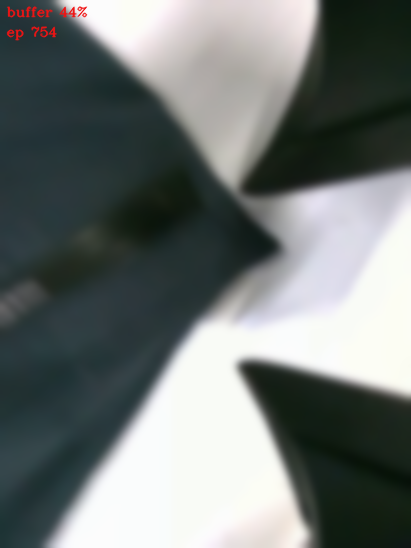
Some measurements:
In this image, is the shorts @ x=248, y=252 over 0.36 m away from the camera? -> No
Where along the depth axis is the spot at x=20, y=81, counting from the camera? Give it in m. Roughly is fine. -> Approximately 0.11 m
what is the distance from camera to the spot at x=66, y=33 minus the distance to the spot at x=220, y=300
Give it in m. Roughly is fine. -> Approximately -0.05 m
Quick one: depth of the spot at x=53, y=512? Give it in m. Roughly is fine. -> Approximately 0.16 m
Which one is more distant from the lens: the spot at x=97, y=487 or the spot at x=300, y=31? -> The spot at x=97, y=487
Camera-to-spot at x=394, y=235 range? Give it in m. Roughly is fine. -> Approximately 0.18 m
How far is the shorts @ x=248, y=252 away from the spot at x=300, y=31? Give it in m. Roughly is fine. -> Approximately 0.10 m
